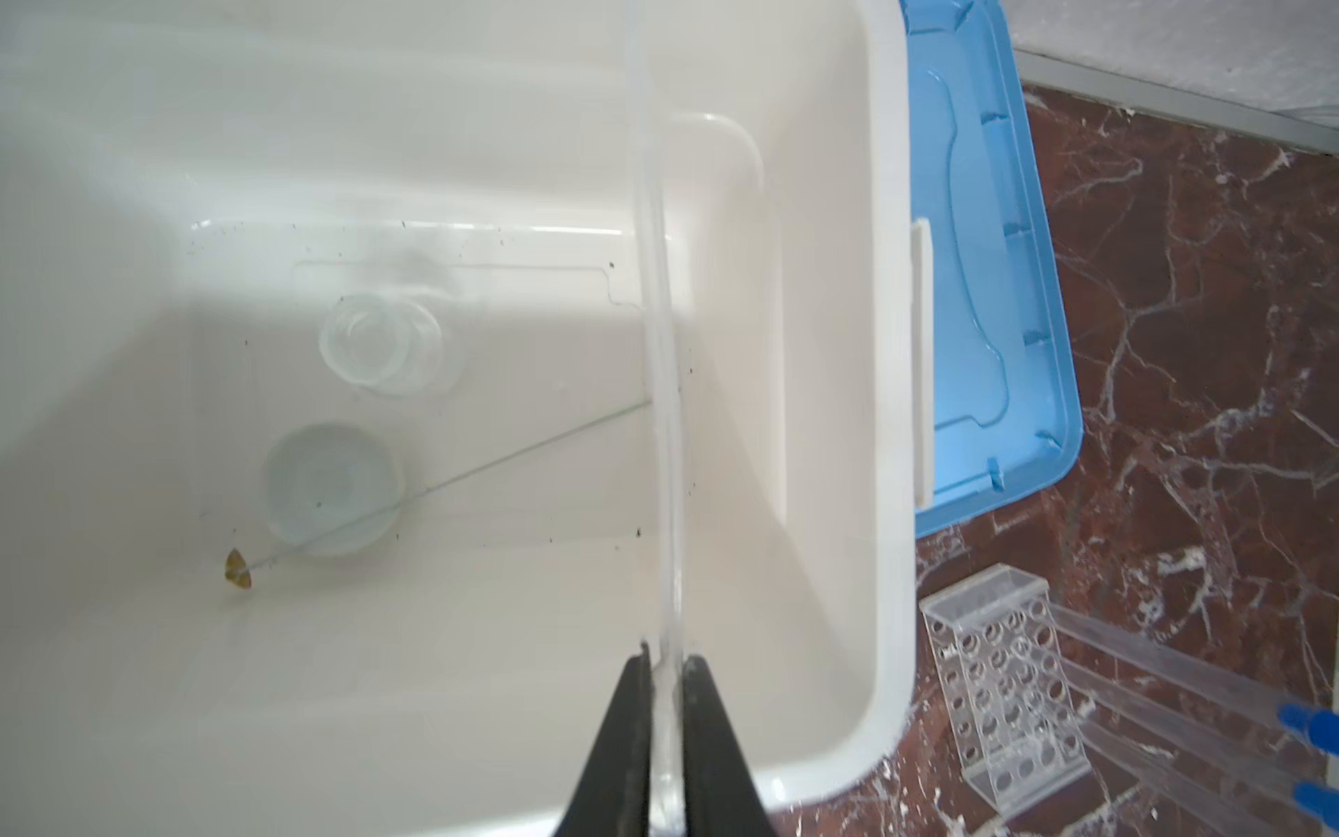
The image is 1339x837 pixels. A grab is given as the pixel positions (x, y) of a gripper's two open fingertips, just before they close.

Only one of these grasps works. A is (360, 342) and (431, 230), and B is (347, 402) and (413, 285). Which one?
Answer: B

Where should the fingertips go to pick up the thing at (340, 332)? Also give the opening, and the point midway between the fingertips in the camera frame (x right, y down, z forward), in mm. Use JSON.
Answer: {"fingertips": [[377, 409], [406, 293]], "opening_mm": 55, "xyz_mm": [-135, -30, 230]}

